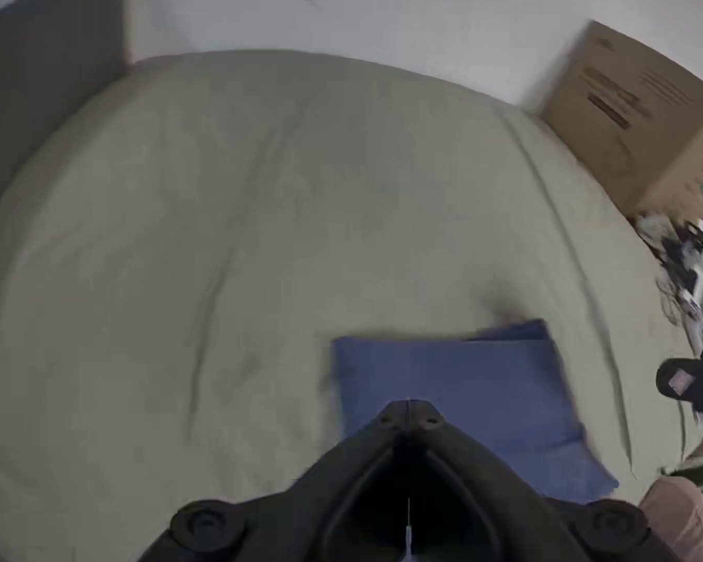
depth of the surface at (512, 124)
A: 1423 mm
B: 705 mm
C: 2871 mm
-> B
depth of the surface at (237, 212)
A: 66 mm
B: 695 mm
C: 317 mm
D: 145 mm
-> C
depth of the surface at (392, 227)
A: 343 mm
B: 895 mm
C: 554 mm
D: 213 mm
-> A
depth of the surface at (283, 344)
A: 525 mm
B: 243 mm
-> B
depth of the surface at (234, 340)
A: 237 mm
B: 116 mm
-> A
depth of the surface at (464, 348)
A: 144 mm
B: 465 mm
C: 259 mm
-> C
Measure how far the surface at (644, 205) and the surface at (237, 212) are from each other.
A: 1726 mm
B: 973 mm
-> B
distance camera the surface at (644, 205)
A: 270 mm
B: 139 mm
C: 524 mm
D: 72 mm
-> C
